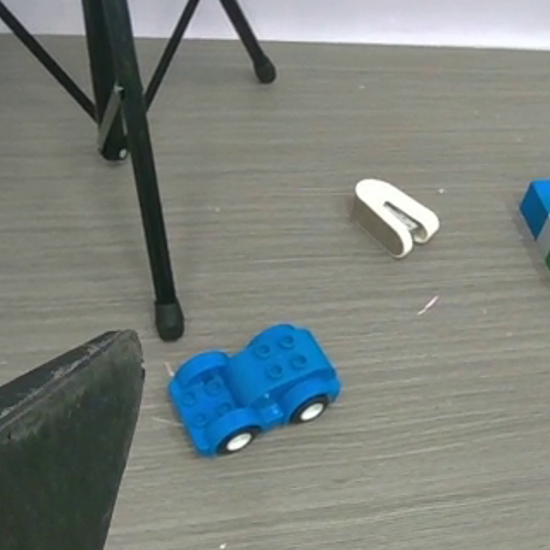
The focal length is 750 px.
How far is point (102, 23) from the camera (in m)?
0.463
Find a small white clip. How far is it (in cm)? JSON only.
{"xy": [399, 221], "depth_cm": 55.3}
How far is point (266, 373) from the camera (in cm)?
44.1
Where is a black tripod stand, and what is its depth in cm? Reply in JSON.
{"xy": [109, 25], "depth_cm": 42.0}
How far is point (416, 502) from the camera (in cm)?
44.1
